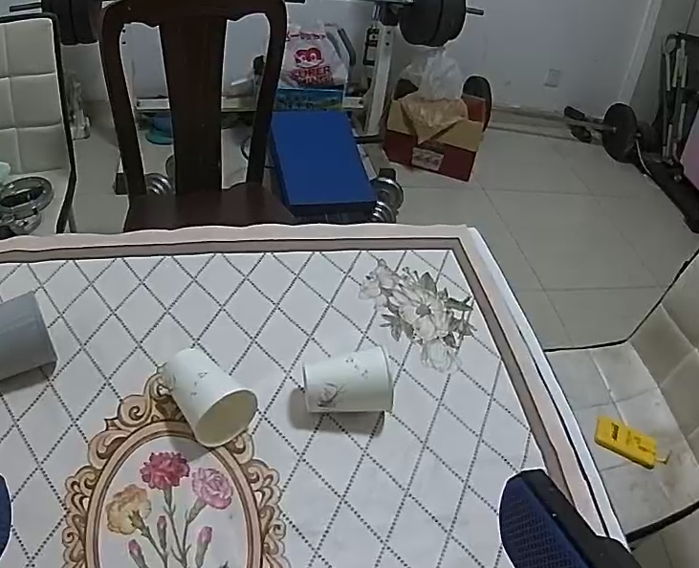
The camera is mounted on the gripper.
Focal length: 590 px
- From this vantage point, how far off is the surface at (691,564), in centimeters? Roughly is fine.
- 124cm.
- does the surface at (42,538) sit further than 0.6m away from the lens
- Nope
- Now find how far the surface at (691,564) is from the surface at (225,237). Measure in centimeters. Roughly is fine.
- Approximately 142cm.
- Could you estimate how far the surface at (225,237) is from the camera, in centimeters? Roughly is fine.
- 80cm, roughly.
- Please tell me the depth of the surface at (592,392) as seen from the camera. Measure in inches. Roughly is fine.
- Approximately 43in.
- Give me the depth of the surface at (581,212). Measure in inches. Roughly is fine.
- Roughly 94in.
